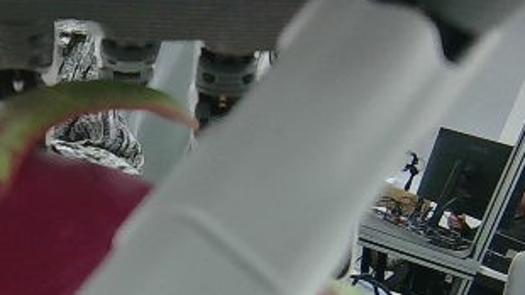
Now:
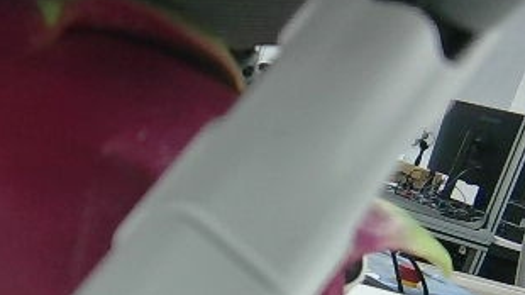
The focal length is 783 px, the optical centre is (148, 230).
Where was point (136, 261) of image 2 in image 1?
moved
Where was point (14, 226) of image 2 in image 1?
out of view
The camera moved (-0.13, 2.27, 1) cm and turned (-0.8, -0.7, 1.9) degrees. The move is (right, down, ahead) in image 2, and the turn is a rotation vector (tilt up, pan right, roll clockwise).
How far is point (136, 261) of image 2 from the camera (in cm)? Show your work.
Match in image 1: it moved, so can't triangulate
Depth by eye ≈ 6.5 cm
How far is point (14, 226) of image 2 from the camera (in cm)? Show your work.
Match in image 1: out of view, so can't triangulate
Depth by eye ≈ 8.5 cm
